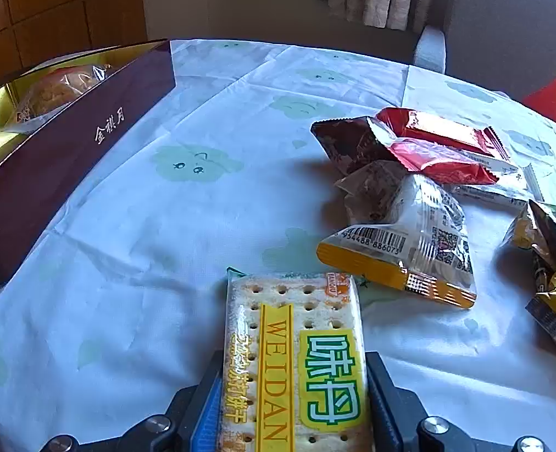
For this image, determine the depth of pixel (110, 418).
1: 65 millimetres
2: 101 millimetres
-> 2
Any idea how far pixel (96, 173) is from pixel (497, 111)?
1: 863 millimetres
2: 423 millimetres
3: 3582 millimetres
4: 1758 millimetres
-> 2
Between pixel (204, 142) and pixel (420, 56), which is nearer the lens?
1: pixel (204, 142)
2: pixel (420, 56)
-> 1
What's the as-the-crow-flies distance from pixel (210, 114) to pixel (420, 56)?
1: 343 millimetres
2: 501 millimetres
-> 2
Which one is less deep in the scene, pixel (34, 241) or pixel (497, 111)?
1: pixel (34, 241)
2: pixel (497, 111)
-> 1
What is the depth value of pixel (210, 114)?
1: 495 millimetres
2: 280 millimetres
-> 2
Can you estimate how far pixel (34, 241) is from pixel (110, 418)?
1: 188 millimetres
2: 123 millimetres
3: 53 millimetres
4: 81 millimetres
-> 2
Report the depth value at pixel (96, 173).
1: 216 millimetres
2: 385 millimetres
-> 1
